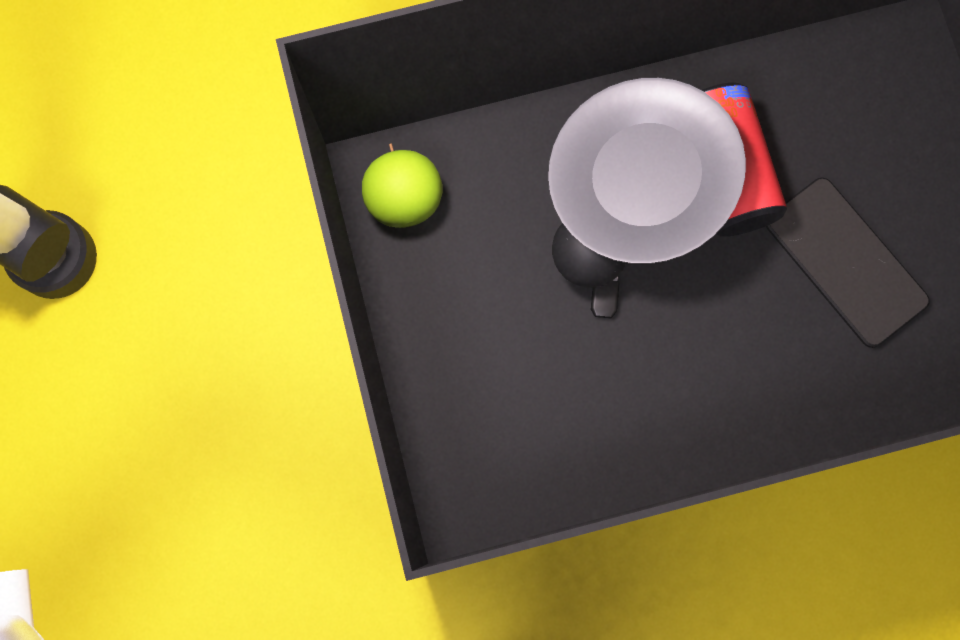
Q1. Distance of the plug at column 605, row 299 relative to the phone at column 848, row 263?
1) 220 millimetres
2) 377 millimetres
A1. 1

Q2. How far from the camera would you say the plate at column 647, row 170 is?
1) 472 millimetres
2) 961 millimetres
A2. 2

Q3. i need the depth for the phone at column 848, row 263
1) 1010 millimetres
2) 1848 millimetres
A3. 1

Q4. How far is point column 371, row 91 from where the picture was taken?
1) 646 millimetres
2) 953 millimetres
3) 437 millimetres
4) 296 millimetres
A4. 2

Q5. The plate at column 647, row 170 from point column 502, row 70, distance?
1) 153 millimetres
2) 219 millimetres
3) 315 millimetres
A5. 1

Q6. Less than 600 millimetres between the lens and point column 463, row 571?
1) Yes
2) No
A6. 2

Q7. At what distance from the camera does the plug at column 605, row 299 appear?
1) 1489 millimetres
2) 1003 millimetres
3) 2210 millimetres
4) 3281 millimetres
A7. 2

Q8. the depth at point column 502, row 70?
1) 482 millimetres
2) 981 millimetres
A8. 2

